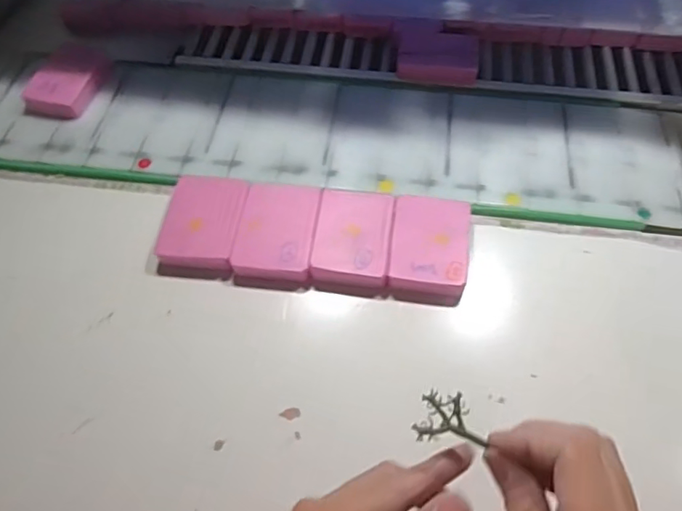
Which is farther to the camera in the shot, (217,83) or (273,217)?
(217,83)

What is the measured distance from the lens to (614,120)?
444 mm

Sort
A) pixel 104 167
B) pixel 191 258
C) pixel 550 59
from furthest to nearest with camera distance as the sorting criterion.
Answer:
pixel 550 59 > pixel 104 167 > pixel 191 258

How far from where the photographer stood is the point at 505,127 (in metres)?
0.444

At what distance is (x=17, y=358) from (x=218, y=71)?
27.2 cm

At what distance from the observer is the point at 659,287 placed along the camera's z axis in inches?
15.43

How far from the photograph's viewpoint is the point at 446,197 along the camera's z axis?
0.410 meters

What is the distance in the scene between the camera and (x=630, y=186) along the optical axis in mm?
411

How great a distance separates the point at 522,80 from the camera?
0.475 m

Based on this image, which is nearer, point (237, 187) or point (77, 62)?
point (237, 187)

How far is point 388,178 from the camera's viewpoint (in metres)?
0.423

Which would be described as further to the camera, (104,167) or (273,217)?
(104,167)

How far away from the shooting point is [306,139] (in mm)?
442

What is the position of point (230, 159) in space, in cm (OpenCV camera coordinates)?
(-8.7, -7.8, 44.0)

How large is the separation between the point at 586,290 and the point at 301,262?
8.15 inches

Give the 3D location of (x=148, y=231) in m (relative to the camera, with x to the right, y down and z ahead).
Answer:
(-0.139, -0.020, 0.416)

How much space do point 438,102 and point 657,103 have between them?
19.2 centimetres

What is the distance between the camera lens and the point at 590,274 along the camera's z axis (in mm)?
402

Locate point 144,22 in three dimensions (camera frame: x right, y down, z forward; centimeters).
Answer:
(-18.9, -22.6, 52.3)

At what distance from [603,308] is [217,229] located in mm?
282

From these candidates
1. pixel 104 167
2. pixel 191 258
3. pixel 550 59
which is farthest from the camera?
pixel 550 59

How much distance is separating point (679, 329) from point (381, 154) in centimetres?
24.7

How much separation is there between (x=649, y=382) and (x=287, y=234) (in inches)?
10.78
